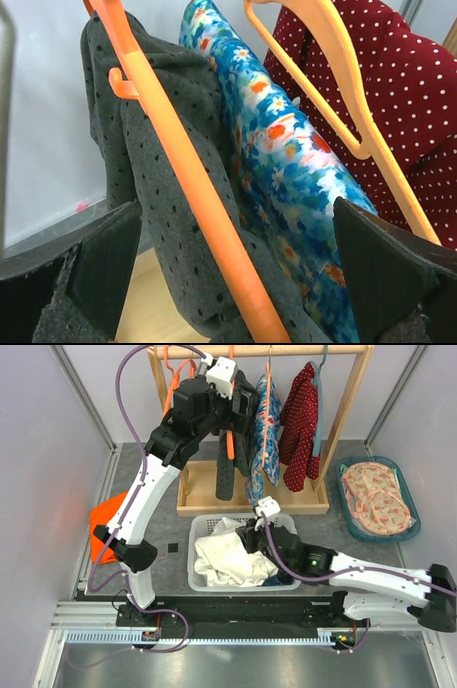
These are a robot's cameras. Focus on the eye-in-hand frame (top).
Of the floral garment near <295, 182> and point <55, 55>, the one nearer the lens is the floral garment near <295, 182>.
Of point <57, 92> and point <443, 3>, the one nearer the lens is point <57, 92>.
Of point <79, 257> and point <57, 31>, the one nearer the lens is point <79, 257>.
